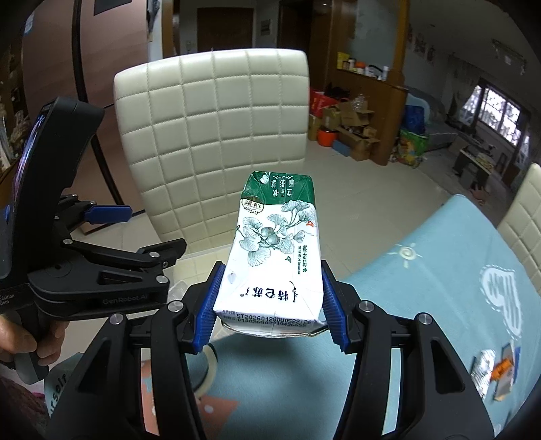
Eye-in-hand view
Prompt: Compared with pixel (x=182, y=193), is the carton at (x=275, y=250) farther from the camera? (Y/N)
Response: N

Prompt: Find the distance between the blue tablecloth at (x=439, y=271) and the camera. [cm]
Response: 19.5 cm

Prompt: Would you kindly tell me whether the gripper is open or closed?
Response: Partly open, around an object

Prompt: how far apart the blue tablecloth at (x=439, y=271) and the carton at (x=275, y=250)
[cm]
Response: 23.7 cm

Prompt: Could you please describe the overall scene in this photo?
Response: A black gripper is in the foreground, with a white and green container printed with a plant illustration between its jaws. Beside it is a table with a light blue cover, and a cream quilted chair back stands behind. Further back, the room has a pale floor, cardboard boxes near a wooden counter, and a bright window on the right.

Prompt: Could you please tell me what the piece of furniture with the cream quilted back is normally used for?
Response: It is normally used for sitting on.

